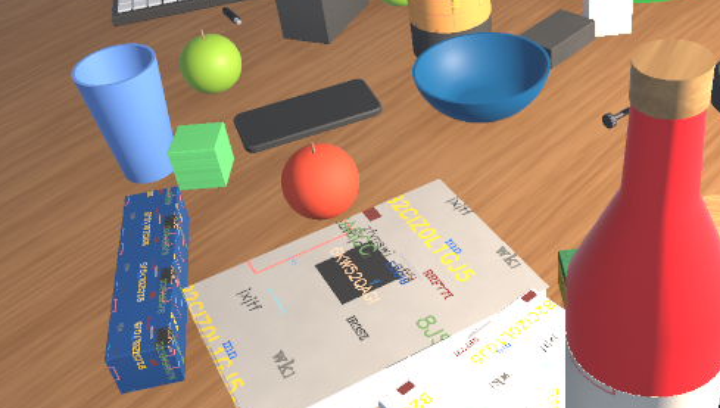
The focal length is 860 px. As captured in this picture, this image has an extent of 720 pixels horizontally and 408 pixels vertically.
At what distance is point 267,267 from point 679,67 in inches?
15.99

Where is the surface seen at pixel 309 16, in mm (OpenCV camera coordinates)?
(-56, -211, 973)

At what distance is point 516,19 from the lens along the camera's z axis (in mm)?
972

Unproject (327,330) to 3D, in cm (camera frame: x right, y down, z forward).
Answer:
(-2.2, 8.7, 59.6)

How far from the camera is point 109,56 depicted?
0.803m

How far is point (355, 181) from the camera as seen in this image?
2.372 ft

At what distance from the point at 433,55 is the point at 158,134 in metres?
0.280

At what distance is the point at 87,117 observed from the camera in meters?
0.934

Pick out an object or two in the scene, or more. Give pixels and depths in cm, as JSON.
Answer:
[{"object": "cup", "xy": [128, 108], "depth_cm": 76.4}, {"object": "block", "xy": [608, 6], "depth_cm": 89.7}, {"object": "box", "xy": [150, 292], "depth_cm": 64.8}]

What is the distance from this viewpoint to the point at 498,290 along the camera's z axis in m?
0.601

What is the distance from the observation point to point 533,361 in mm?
502

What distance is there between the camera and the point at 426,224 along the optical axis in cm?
66.7

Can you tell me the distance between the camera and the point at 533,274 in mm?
609

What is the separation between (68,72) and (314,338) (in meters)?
0.578
